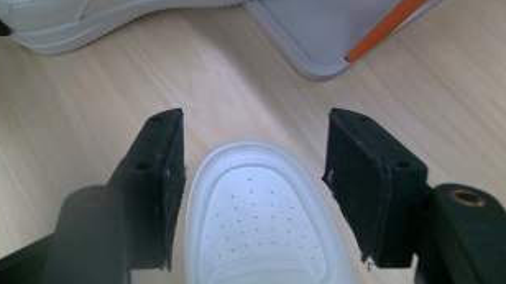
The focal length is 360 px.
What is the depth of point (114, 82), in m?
0.302
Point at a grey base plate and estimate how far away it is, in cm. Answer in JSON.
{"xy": [321, 13], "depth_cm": 30.3}
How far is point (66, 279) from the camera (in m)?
0.051
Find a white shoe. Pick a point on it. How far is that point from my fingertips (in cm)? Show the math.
Where the fingertips would meet: pixel (252, 135), depth ≈ 11.2 cm
White shoe: pixel (265, 258), depth ≈ 19.5 cm
Forward = object depth - fingertip depth = 19.5 - 11.2 = 8.3 cm
Right of the fingertips ≈ 1.4 cm
Down from the fingertips ≈ 7.2 cm
Total distance = √(forward² + right² + down²) = √(8.3² + 1.4² + 7.2²) = 11.1 cm
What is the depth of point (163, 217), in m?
0.077
